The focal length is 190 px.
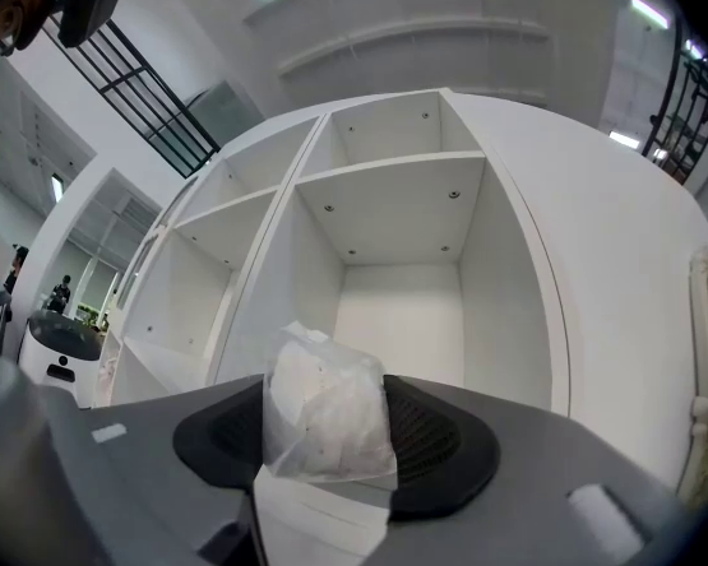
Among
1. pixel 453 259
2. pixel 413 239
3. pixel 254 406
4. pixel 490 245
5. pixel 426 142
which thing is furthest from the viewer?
pixel 426 142

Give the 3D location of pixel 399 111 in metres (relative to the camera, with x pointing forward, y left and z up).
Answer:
(0.365, -0.120, 0.409)

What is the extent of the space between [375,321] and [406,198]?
0.795ft

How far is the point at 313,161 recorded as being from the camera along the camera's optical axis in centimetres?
30.8

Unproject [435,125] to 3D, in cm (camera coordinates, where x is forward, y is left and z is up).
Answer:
(38.1, -21.2, 38.6)

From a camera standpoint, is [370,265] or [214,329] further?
[214,329]

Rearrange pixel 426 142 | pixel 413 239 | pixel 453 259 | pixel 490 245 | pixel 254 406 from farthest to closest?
pixel 426 142 → pixel 453 259 → pixel 413 239 → pixel 490 245 → pixel 254 406

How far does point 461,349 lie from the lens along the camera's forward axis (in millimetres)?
322

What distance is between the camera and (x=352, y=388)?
7.8cm

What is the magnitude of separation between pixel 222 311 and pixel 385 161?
1.986 feet

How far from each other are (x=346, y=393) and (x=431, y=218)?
29.3cm

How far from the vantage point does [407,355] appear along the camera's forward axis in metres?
0.348

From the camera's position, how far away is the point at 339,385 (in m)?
0.076

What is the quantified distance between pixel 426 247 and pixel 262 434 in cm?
37.0

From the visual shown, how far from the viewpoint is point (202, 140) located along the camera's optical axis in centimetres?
182.5

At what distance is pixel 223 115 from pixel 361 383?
413.0cm

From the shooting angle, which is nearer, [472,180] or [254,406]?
[254,406]

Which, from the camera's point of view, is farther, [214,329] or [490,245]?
[214,329]

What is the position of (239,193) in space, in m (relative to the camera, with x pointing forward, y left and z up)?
(0.601, 0.424, 0.336)

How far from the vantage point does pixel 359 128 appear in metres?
0.415

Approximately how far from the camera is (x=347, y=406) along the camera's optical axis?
7.5cm

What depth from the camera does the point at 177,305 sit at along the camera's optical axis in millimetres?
407

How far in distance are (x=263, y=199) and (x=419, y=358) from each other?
15.73 inches
